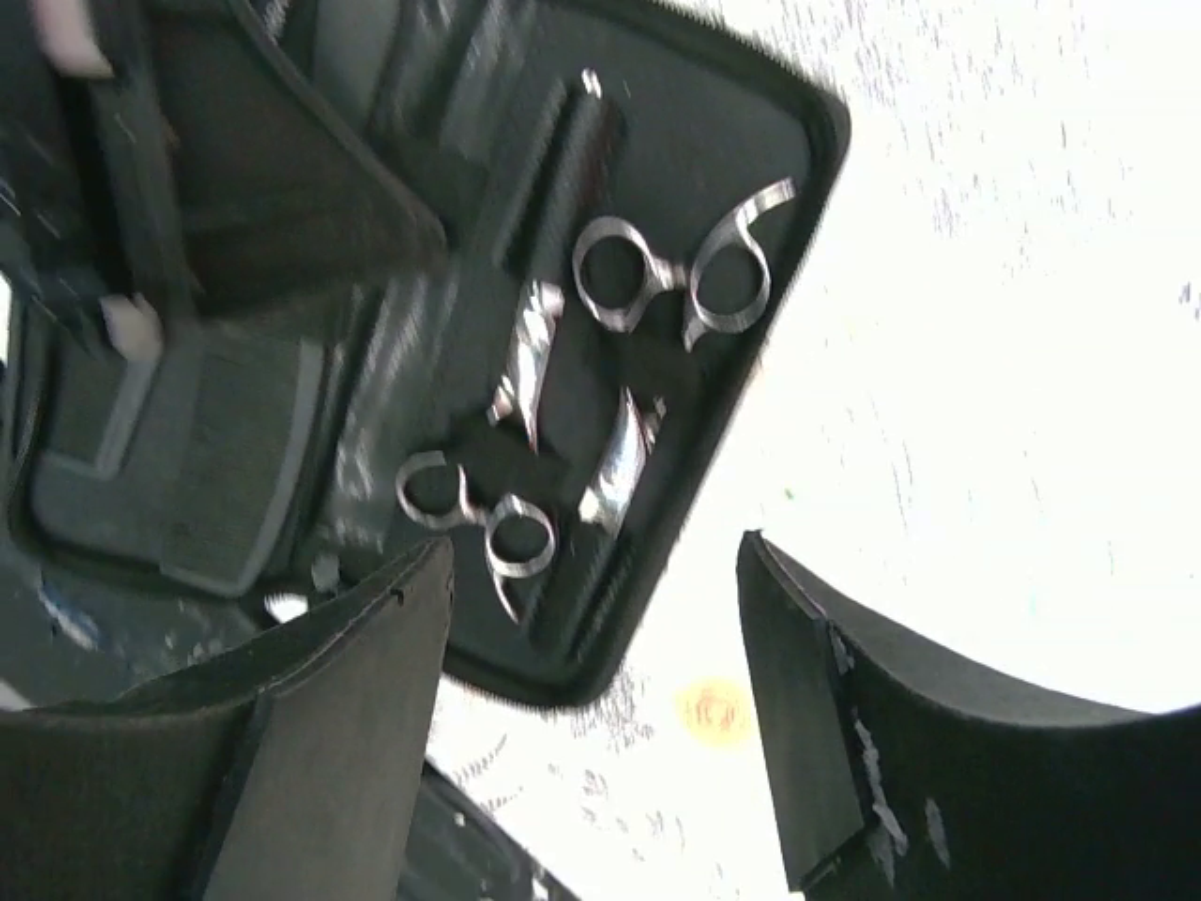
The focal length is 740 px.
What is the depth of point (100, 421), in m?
0.23
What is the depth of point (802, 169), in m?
0.20
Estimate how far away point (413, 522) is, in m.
0.25
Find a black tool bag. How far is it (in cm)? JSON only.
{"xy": [344, 198], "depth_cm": 17.6}
